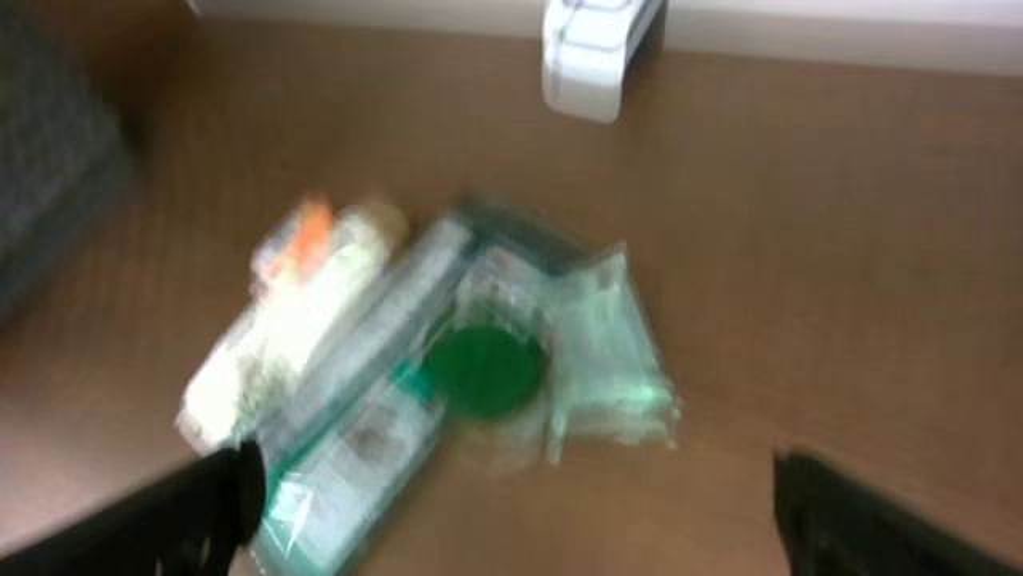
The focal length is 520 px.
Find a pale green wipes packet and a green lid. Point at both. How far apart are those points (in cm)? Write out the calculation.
Pale green wipes packet: at (613, 391), depth: about 29.9 cm
Green lid: at (481, 365), depth: about 27.8 cm
Offset across the image: about 7.7 cm
Depth offset = 29.9 - 27.8 = 2.1 cm
Straight-line distance = sqrt(offset across the image^2 + depth offset^2) = sqrt(7.7^2 + 2.1^2) = 8.0 cm
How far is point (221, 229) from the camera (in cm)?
51.8
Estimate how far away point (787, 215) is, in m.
0.387
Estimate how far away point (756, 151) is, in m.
0.427
